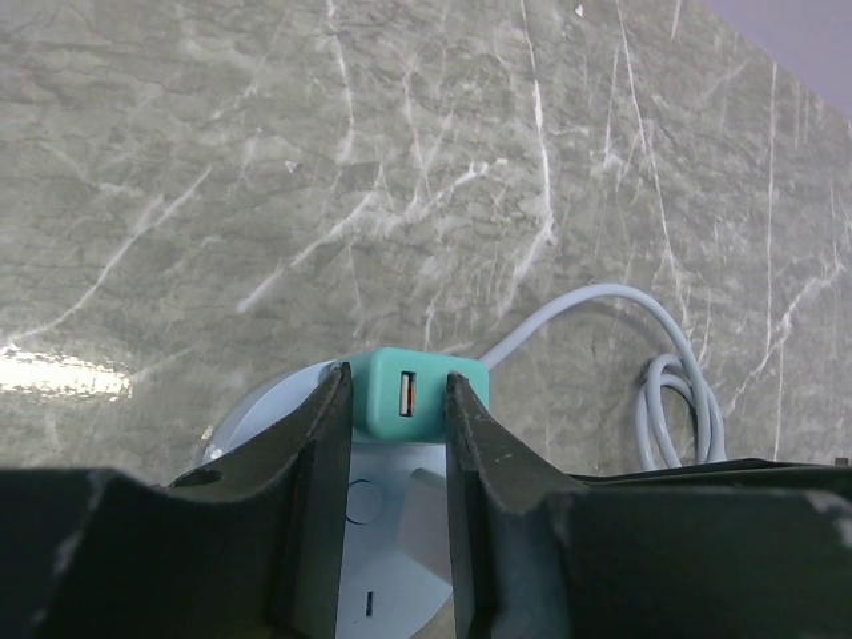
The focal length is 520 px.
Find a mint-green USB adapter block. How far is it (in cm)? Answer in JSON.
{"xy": [401, 385], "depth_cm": 13.9}
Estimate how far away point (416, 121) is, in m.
0.26
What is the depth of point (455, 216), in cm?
26.1
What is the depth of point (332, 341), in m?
0.21
